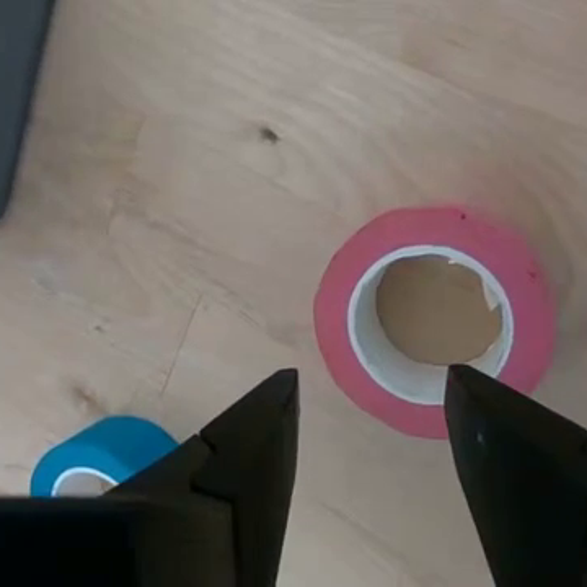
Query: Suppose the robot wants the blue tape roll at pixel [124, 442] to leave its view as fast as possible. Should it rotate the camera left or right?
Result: right
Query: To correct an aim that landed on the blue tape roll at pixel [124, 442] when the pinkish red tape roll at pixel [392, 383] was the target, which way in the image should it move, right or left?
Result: right
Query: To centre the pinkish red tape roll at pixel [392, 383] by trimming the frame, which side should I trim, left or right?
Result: left
